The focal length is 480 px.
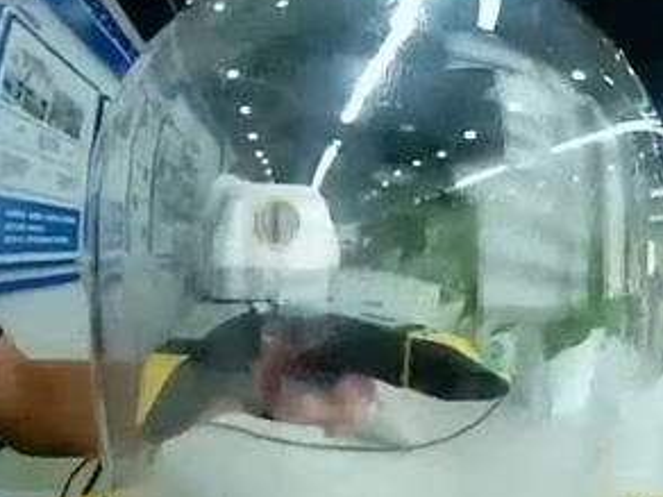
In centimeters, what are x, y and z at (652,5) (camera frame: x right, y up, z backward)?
(209.4, 168.5, -239.3)

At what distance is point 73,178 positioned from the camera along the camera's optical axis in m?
2.55

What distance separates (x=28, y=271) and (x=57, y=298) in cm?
36.9

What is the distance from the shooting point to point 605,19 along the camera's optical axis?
273.5 centimetres

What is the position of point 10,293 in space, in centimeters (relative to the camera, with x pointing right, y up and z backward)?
(-151.0, -18.9, -187.7)

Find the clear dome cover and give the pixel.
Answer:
[375, 234]

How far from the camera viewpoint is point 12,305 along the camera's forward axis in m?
1.90

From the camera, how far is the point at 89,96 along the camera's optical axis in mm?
2631

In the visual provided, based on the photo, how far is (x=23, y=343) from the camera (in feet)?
6.51

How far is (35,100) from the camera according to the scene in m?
1.98

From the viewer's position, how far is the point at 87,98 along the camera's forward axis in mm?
2614

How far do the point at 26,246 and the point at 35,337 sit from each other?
0.47 meters

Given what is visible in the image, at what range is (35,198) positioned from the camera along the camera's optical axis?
210.5cm
